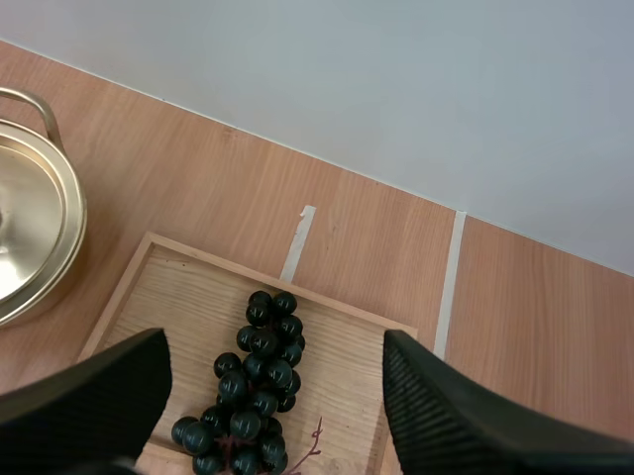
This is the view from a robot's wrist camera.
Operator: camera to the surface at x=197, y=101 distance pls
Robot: approx. 15.8 inches
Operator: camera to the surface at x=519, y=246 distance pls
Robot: approx. 17.2 inches
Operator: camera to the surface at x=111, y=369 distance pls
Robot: approx. 3.4 inches
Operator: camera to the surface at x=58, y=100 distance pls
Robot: approx. 15.4 inches
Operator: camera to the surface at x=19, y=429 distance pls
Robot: approx. 2.4 inches
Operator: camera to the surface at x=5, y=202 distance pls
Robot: approx. 10.8 inches
